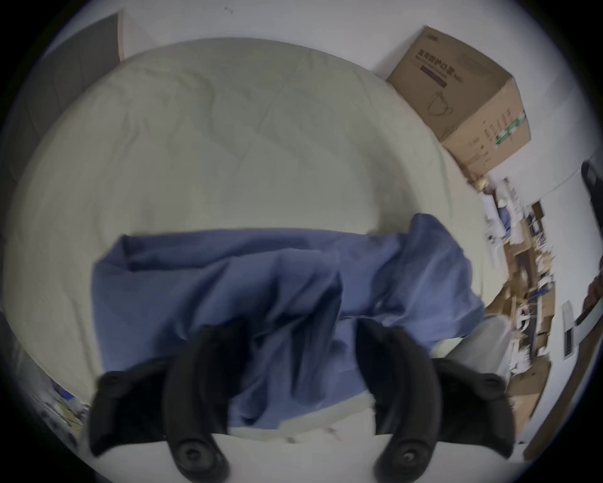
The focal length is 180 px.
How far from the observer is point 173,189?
13.4 centimetres

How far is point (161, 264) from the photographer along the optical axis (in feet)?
0.36

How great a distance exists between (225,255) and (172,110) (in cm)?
23.3

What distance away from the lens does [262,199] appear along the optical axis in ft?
0.53

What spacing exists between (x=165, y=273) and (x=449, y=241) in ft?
0.88

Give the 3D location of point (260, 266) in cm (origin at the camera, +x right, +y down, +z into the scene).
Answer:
(-3.0, 1.7, 12.6)

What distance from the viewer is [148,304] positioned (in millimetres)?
91

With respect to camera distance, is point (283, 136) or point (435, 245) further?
point (283, 136)

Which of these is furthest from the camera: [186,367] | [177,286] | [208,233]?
[208,233]

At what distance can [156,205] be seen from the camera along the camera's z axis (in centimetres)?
12.4

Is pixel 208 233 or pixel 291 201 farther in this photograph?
pixel 291 201

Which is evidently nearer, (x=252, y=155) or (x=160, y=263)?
(x=160, y=263)

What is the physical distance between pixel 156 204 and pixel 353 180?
0.716ft

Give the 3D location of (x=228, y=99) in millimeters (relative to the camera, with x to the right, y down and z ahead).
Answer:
(-109, -213, 196)

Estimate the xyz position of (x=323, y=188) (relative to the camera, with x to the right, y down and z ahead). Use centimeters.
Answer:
(2.3, -5.9, 18.9)

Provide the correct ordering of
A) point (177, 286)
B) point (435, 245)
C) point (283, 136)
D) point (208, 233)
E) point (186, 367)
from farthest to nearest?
point (283, 136) → point (435, 245) → point (208, 233) → point (177, 286) → point (186, 367)

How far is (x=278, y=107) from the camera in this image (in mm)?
218

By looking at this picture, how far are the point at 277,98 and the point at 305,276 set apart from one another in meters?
0.28

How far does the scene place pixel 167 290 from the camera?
0.10 metres

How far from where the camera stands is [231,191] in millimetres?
152

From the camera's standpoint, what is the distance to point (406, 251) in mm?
164

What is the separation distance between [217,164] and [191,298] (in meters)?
0.13

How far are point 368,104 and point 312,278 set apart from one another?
1.504ft
